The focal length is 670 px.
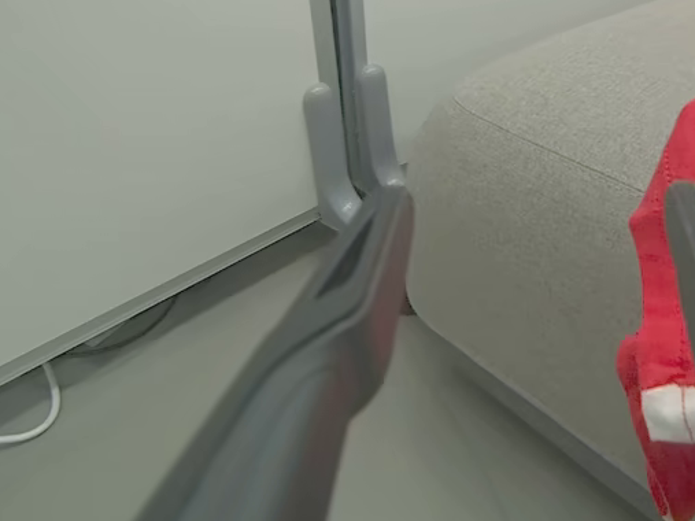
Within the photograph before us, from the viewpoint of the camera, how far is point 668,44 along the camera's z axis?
1.724 ft

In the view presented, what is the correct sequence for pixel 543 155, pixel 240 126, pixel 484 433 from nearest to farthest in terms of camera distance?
1. pixel 543 155
2. pixel 484 433
3. pixel 240 126

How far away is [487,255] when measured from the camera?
20.89 inches

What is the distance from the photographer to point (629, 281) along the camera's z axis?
415 millimetres

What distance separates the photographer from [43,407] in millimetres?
822

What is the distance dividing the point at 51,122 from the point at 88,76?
51 mm

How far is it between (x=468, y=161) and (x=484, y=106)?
1.95 inches

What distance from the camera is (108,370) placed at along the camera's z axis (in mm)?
853

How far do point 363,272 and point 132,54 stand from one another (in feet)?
2.15

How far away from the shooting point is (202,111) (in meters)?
0.75

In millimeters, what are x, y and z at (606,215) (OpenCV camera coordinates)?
(169, -26, 425)

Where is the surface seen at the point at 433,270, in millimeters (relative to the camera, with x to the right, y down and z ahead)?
(75, 10, 606)

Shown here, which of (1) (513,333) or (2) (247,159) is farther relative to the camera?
(2) (247,159)

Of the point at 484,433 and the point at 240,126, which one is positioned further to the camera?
the point at 240,126

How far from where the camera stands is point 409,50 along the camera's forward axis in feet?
2.89

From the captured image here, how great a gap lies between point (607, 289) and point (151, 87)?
49.0 centimetres

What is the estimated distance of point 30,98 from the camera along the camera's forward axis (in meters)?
0.66

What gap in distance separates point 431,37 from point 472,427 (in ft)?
1.66

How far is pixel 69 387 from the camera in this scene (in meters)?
0.84

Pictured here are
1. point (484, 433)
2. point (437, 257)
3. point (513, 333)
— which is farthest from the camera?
point (484, 433)

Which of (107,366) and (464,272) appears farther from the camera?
(107,366)

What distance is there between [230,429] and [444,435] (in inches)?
26.00

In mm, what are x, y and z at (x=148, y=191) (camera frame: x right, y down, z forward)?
(-194, -74, 762)
